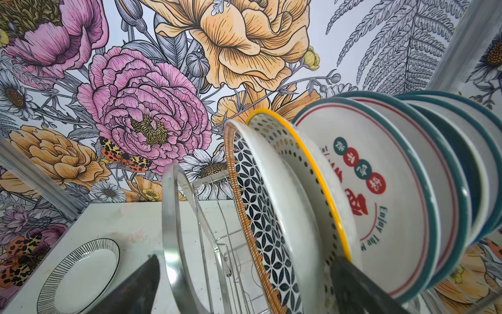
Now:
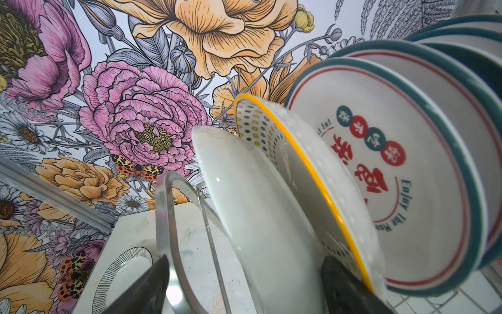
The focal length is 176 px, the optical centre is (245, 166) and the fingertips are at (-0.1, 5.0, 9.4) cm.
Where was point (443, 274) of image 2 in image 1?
[400, 290]
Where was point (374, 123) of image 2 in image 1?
[364, 156]
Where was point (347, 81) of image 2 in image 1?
[346, 118]
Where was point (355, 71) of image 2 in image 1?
[357, 112]
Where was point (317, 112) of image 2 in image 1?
[318, 138]
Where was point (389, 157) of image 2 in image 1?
[372, 186]
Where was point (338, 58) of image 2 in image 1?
[344, 98]
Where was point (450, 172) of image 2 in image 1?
[418, 205]
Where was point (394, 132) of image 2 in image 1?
[380, 167]
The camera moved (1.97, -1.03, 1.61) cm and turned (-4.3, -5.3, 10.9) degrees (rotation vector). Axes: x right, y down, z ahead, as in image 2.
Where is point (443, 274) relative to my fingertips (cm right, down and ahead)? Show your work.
Match in image 1: (400, 290)
Lens distortion: small, but non-square pixels can throw off triangulation
Estimated depth ≈ 10.6 cm
Right of the camera ≈ 12.0 cm
Down from the camera ≈ 6.1 cm
From the fingertips = (right, down, depth) - fingertips = (12.0, 6.1, 10.6) - (-0.1, 5.0, 9.4) = (12.1, 1.1, 1.2) cm
Would closing now pinch that exact spot? no
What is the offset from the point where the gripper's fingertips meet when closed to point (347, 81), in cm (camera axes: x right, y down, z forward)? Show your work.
Match in image 1: (346, 118)
Lens distortion: small
Without the rotation = (346, 118) rotated by (4.3, 5.3, -10.9) degrees = (359, 79)
Parallax in x = 359 - 347 = 12 px
Pixels from centre = 359 - 245 = 114 px
Depth = (focal length × move right - pixels from centre × move ahead) / parallax = (176 × 1.97 - 114 × 1.61) / 12 = (346.72 - 183.54) / 12 = 163.18 / 12 = 13.6 cm
Right of the camera ≈ 7.9 cm
Down from the camera ≈ -6.2 cm
From the fingertips = (right, down, depth) - fingertips = (7.9, -6.2, 13.6) - (-0.1, 5.0, 9.4) = (8.0, -11.2, 4.2) cm
Would closing now pinch that exact spot? no
